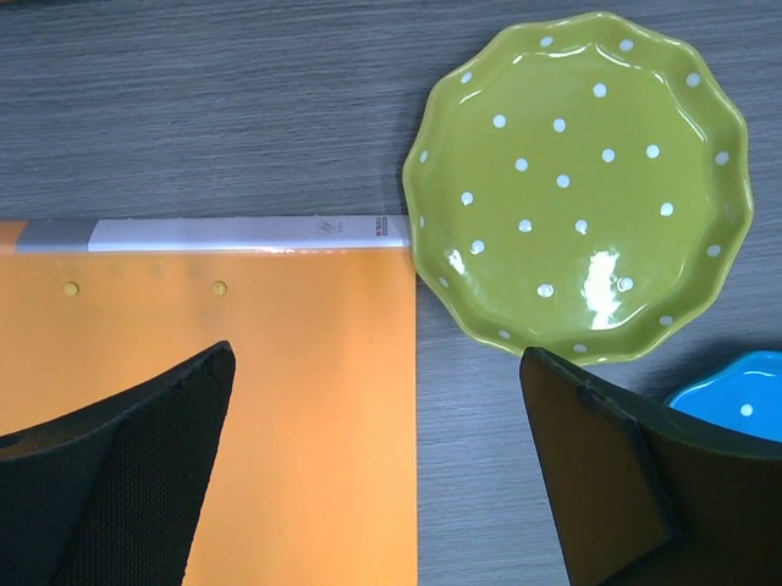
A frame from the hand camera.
Along the gripper's pointing direction, would the lime plate at pixel x=581, y=183 lie beyond a 80 millimetres advance?
yes
Is the lime plate at pixel x=581, y=183 to your left, gripper-wise?
no
